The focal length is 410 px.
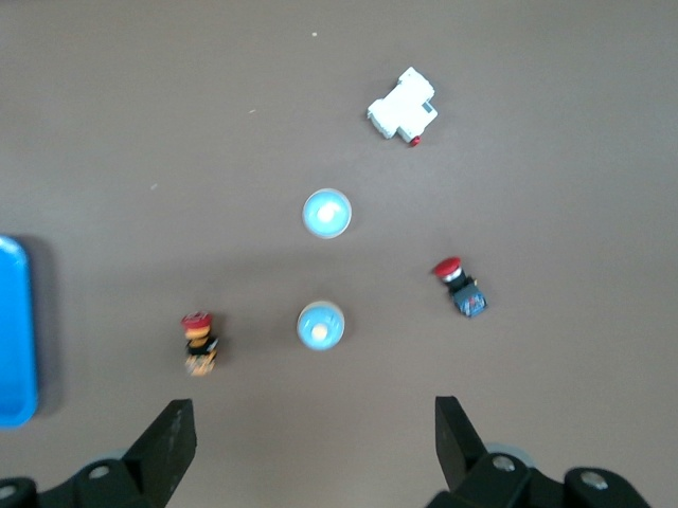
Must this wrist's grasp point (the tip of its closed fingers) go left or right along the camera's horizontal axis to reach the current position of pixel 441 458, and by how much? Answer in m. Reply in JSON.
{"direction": "right", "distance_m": 0.044}

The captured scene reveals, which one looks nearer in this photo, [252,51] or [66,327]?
[252,51]

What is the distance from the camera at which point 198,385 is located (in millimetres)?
582

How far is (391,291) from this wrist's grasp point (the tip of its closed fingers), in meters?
0.41

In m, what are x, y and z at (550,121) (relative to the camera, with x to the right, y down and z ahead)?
(0.274, -0.177, 0.535)

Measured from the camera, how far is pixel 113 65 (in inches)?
20.98

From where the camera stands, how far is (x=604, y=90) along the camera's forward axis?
0.53 meters

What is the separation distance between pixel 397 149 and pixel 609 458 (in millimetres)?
539

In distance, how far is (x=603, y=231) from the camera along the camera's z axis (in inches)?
21.67

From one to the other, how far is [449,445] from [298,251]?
0.45m

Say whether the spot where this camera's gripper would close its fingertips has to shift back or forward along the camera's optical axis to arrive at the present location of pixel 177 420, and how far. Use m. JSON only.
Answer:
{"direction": "back", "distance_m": 0.032}

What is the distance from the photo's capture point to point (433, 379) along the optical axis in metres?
0.58

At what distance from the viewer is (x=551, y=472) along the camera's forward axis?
1.947 feet

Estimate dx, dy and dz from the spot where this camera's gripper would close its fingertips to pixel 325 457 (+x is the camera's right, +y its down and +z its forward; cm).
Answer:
(-1.2, 23.5, 43.0)

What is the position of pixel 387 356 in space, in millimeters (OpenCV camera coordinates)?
(64, 141, 575)

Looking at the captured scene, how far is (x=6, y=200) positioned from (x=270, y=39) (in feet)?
1.37

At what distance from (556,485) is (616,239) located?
21.88 inches

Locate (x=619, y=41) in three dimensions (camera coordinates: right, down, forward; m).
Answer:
(0.357, -0.275, 0.522)

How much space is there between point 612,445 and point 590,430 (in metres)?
0.04

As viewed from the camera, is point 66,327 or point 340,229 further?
point 66,327

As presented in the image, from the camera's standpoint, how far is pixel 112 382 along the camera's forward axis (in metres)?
0.58

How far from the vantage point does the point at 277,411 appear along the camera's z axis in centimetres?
58.6

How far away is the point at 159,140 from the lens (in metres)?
0.54

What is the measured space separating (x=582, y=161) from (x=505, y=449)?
0.42 metres
